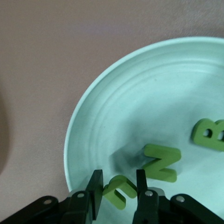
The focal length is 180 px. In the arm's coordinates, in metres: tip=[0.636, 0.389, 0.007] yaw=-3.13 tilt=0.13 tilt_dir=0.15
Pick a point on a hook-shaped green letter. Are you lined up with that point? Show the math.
Hook-shaped green letter: pixel (116, 200)
Where the gripper would land: (119, 178)
Offset right in the picture ≈ 0.000 m
Offset up in the picture ≈ -0.015 m
Picture right, in the arm's axes = (cos(yaw), sin(yaw)) = (cos(-3.13), sin(-3.13)) = (-1.000, -0.012)
Picture up, in the arm's axes = (-sin(yaw), cos(yaw)) = (0.012, -1.000)
Move = offset right * picture right + offset up * picture up = 0.000 * (-1.000, -0.012) + (-0.015) * (0.012, -1.000) = (0.000, 0.015) m
New position = tip + move = (0.636, 0.389) + (0.000, 0.015) = (0.636, 0.404) m
Length of the move = sqrt(0.000^2 + 0.015^2) = 0.015 m
Lined up (within 0.02 m)? 0.015 < 0.02, so yes
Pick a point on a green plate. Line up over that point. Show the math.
Green plate: pixel (74, 135)
Where the gripper would land: (119, 178)
Offset right in the picture ≈ -0.039 m
Offset up in the picture ≈ 0.040 m
Picture right, in the arm's axes = (cos(yaw), sin(yaw)) = (cos(-3.13), sin(-3.13)) = (-1.000, -0.012)
Picture up, in the arm's axes = (-sin(yaw), cos(yaw)) = (0.012, -1.000)
Move = offset right * picture right + offset up * picture up = -0.039 * (-1.000, -0.012) + 0.040 * (0.012, -1.000) = (0.039, -0.040) m
New position = tip + move = (0.636, 0.389) + (0.039, -0.040) = (0.675, 0.349) m
Length of the move = sqrt(0.039^2 + (-0.040)^2) = 0.056 m
Lined up already (within 0.02 m)? 0.056 >= 0.02, so no
